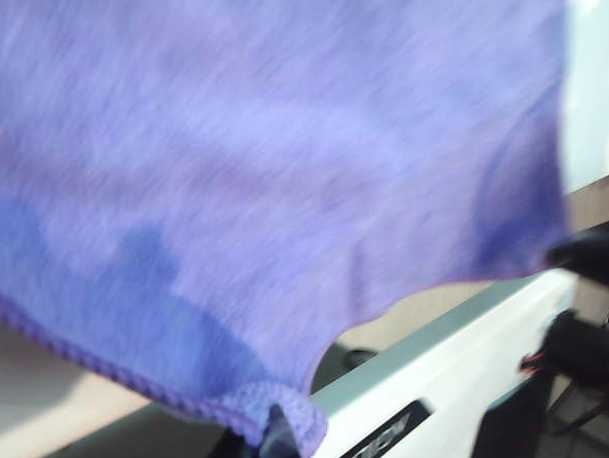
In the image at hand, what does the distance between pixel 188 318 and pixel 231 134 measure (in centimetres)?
5.5

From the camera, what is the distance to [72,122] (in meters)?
0.10

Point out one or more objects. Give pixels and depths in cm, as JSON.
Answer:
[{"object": "cloth", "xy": [258, 193], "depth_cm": 14.5}]

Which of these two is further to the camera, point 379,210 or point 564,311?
point 564,311

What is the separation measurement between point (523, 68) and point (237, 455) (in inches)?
9.41

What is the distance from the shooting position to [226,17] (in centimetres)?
12.4

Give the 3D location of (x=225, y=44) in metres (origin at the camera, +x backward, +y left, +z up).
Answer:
(-0.126, 0.021, 0.049)

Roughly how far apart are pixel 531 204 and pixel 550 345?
0.25m

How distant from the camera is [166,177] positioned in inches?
4.76

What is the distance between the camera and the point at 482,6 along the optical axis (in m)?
0.21

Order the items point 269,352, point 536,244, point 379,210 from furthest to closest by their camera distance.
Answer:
point 536,244 → point 379,210 → point 269,352

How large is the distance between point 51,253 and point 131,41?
53 millimetres

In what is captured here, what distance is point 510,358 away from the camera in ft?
1.34

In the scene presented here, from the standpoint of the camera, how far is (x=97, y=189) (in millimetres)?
112

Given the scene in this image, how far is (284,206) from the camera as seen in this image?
6.15 inches

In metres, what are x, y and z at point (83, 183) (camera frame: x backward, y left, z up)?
(-0.110, 0.052, 0.011)

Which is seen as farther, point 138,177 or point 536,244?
point 536,244

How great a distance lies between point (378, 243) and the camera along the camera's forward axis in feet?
0.67
